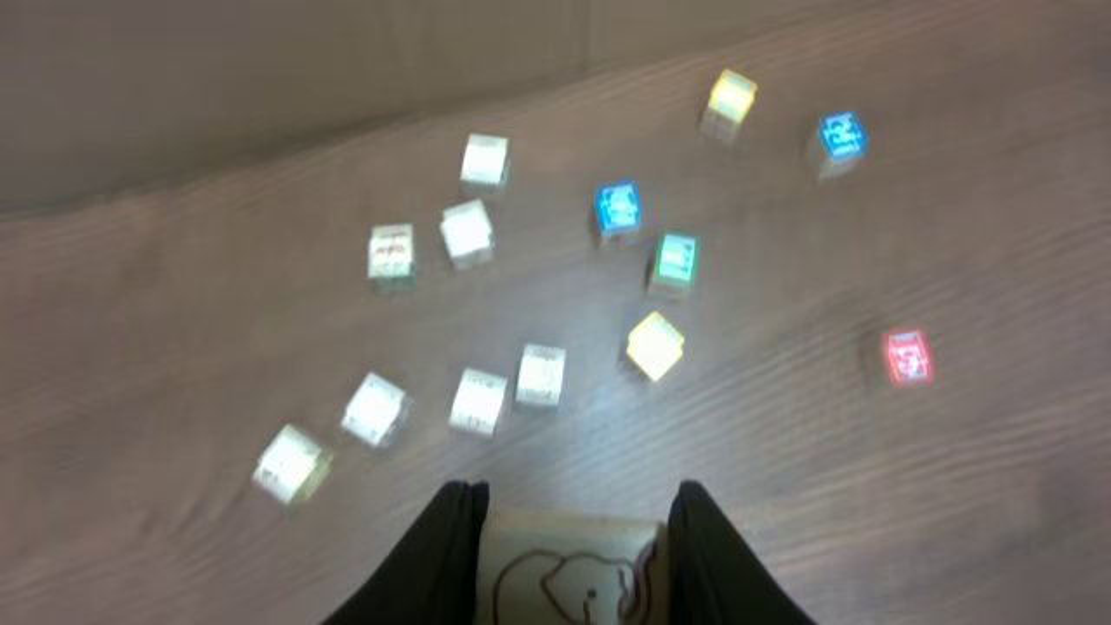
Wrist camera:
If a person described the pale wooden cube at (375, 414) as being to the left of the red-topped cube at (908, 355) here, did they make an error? No.
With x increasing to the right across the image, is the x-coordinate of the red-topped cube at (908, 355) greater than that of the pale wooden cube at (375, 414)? Yes.
